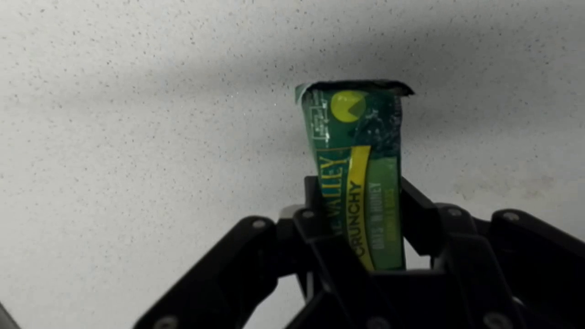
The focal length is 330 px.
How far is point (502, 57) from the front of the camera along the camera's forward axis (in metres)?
0.353

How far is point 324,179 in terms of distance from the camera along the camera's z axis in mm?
141

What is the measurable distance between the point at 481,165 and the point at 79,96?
47.1 cm

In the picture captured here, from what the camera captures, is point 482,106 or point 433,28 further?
point 482,106

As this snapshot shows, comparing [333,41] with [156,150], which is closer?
[333,41]

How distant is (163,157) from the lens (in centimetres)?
38.6

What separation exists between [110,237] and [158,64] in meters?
0.249

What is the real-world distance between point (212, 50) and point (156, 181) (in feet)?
0.570

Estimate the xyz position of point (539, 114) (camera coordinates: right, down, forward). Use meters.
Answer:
(0.285, -0.054, 0.391)

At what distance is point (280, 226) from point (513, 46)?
350 millimetres

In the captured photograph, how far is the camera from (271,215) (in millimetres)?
439

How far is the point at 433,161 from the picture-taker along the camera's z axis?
1.360 feet

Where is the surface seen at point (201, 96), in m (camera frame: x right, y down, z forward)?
(-0.099, -0.068, 0.353)

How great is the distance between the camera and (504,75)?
1.193 ft

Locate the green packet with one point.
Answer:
[363, 175]

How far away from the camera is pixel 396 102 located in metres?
0.133

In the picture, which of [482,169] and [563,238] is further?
[482,169]

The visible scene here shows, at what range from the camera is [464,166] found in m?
0.421
